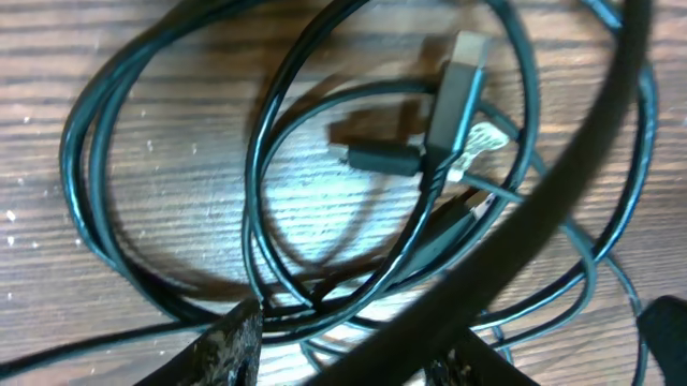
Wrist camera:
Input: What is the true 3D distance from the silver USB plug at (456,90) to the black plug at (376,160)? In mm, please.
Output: 29 millimeters
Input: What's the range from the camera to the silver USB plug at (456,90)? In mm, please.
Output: Roughly 85 millimeters.
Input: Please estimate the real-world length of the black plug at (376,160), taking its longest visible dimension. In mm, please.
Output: I'd say 27 millimeters.
